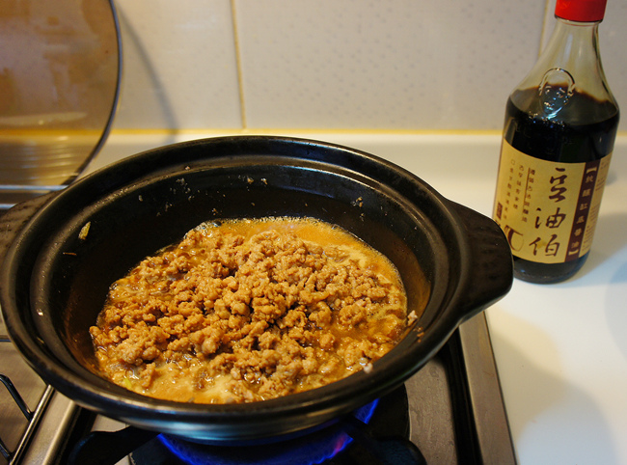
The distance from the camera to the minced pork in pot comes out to 44.7 cm.
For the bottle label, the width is 7.3 cm.
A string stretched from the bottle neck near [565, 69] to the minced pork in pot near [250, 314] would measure 23.3 cm.
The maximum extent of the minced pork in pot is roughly 17.5 cm.
